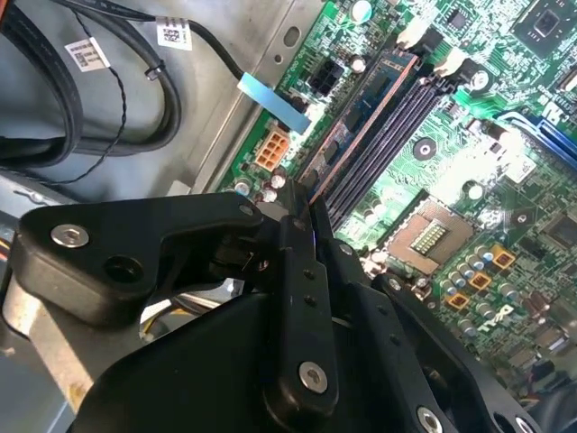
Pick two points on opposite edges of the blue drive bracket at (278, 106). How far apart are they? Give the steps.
True span ≈ 3.5 cm
Edges: (242, 79), (306, 128)
Apparent span = √((306 - 242)² + (128 - 79)²) = 81 px
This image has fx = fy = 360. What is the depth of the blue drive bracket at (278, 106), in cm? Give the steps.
Depth = focal length · true span / apparent span = 360 · 3.5 / 81 = 15.6 cm
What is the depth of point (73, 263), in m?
0.064
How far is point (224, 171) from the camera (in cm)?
18.8
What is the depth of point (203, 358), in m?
0.065
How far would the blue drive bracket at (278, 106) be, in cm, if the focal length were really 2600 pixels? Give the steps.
Depth = focal length · true span / apparent span = 2600 · 3.5 / 81 = 112.3 cm
